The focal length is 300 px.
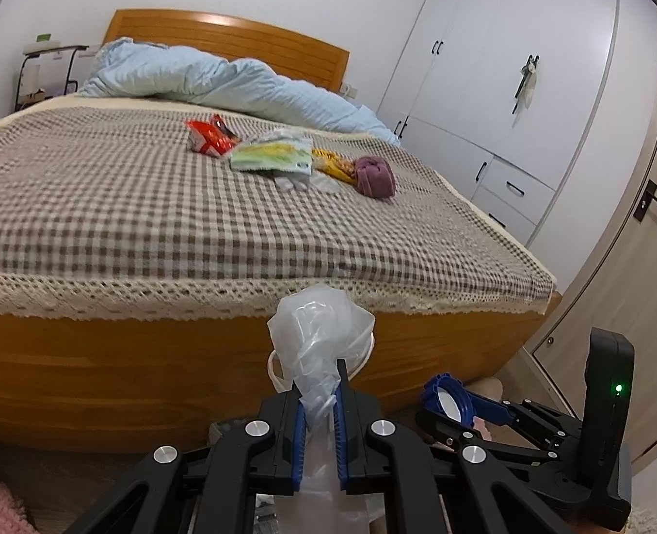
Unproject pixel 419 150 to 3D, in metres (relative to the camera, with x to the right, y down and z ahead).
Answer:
(0.626, -0.814, 1.883)

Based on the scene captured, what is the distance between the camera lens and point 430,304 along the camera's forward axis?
0.36 m

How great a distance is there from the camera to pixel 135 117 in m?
0.55

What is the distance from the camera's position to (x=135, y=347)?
22.0 cm

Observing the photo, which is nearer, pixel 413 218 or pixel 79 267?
pixel 79 267

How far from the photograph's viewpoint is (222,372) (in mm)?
286

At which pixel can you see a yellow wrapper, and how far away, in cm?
(332,165), 54.4 cm

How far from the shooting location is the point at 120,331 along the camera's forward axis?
0.667 feet

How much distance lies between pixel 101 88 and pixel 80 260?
1304 millimetres

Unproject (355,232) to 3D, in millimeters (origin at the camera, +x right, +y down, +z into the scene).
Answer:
(29, -38, 325)

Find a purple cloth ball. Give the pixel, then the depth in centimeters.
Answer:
[374, 177], 51.7 centimeters

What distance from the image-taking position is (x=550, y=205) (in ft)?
3.58

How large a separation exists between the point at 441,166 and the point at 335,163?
1415 millimetres

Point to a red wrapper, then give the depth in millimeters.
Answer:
(209, 136), 365 millimeters

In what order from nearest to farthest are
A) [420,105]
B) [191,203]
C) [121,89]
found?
[191,203], [121,89], [420,105]

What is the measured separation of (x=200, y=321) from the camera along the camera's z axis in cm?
23.4

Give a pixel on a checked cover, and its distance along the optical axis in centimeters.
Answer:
[129, 214], 20.8 centimeters

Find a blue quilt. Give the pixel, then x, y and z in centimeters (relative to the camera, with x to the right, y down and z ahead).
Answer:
(226,80), at (-37.7, -72.3, 93.2)

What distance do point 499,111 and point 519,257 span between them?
117.8cm

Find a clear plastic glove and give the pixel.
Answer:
[318, 330]

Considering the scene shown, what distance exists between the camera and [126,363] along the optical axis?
225 mm

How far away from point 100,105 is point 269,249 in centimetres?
107.5

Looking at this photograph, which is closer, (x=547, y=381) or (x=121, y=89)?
(x=121, y=89)
